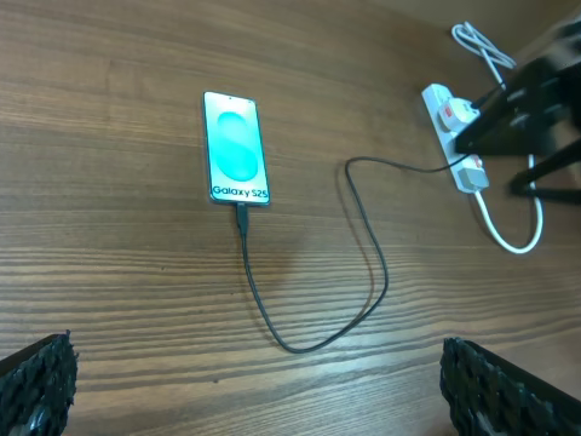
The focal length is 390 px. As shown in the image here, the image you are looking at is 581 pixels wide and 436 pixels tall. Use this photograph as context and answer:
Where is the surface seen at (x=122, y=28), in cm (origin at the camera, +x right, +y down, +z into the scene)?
(-19.7, -22.3, 44.7)

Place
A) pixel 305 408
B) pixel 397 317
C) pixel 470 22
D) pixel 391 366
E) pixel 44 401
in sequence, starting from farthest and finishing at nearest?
pixel 470 22
pixel 397 317
pixel 391 366
pixel 305 408
pixel 44 401

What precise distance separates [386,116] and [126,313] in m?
0.49

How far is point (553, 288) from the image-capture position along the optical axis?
66.2cm

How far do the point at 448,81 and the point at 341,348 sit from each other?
608 mm

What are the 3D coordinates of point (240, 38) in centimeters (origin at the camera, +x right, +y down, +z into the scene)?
(-7.0, -24.9, 54.0)

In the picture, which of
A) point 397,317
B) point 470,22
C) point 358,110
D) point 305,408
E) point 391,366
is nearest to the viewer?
point 305,408

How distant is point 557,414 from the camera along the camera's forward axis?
0.07 m

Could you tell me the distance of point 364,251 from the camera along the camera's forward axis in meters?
0.49

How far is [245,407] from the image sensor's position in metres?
0.34

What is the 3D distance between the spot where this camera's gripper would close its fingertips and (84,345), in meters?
0.26

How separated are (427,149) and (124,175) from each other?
480 millimetres

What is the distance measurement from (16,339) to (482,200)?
63.9 centimetres

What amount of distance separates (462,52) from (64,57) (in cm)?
80.9

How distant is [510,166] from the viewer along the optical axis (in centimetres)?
76.7

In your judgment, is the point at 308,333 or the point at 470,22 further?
the point at 470,22

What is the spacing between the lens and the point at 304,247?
1.458ft

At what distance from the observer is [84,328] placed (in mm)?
302

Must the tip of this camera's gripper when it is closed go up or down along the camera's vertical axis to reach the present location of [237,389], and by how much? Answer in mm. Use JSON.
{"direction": "down", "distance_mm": 118}

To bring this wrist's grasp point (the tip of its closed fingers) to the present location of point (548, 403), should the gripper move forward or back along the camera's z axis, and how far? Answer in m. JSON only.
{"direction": "back", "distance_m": 0.027}

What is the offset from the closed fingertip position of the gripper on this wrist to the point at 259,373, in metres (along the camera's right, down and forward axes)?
(-0.022, 0.110, 0.265)

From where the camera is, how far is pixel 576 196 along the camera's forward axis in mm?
337

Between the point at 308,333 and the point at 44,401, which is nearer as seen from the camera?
the point at 44,401

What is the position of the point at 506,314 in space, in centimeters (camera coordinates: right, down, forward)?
(30.7, 13.7, 57.5)

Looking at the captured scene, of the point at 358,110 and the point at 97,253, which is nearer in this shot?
the point at 97,253

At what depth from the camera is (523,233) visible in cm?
68.9

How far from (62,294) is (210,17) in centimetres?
40.9
